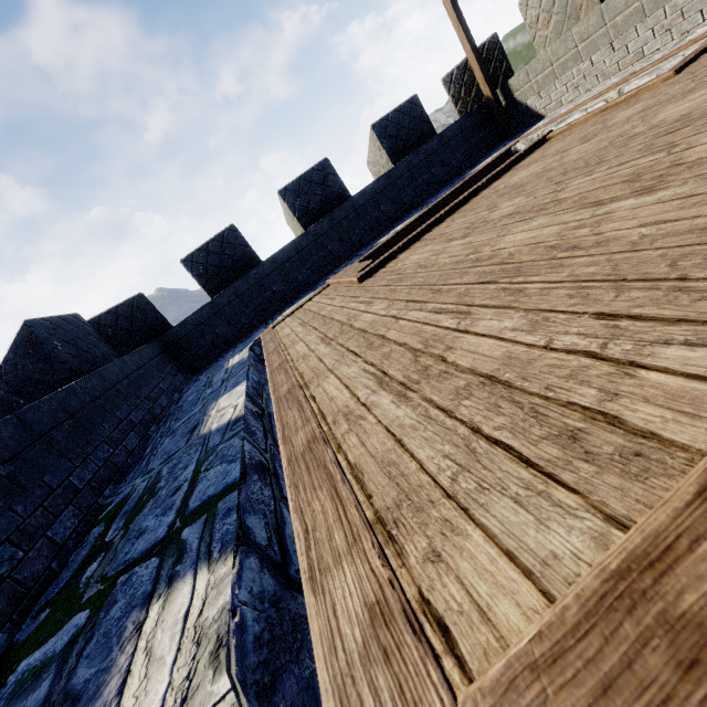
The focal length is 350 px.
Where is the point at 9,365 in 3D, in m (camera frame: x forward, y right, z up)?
(4.38, -4.26, -0.14)

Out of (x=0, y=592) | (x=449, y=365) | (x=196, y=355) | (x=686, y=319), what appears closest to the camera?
(x=686, y=319)

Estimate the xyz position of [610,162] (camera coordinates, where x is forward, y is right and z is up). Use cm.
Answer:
(236, 172, 127)

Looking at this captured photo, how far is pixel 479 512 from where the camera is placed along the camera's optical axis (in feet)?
2.70

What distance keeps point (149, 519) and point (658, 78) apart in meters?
5.59

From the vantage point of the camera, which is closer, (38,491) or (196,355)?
(38,491)

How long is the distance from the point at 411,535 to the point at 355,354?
152 centimetres

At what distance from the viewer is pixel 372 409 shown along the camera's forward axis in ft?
5.06

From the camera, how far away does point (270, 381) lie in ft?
9.50

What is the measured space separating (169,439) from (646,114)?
16.7 ft

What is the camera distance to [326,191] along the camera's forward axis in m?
7.77

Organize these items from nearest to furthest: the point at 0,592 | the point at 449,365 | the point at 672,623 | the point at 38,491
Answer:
the point at 672,623, the point at 449,365, the point at 0,592, the point at 38,491

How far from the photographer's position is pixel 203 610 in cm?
112

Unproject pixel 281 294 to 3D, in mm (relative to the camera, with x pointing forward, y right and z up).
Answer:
(7629, -1562, 1275)

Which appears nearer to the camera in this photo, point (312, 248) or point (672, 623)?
point (672, 623)

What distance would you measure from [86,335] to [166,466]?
3.80m

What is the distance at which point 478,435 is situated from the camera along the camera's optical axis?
104 cm

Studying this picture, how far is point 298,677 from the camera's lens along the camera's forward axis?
3.67 ft

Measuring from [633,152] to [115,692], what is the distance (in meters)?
3.56

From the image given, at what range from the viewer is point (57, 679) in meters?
1.30

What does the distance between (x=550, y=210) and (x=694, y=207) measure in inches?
40.9

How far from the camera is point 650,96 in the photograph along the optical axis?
3223 millimetres

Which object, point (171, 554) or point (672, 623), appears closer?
point (672, 623)
